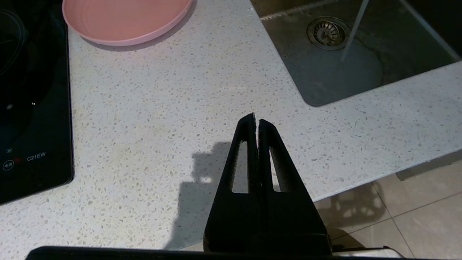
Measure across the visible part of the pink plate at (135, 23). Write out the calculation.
True size ≈ 15.3 cm
Endpoints: (66, 23), (178, 23)
Size in pixels = 178 - 66 = 112 px
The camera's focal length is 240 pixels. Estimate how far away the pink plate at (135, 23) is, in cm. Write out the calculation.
Distance from the camera = focal length · true size / size in pixels = 240 · 15.3 / 112 = 32.8 cm
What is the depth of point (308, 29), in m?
0.628
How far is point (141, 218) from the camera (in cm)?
25.1
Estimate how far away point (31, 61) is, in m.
0.332
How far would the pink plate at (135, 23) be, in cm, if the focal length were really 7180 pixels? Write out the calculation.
Distance from the camera = focal length · true size / size in pixels = 7180 · 15.3 / 112 = 980.8 cm
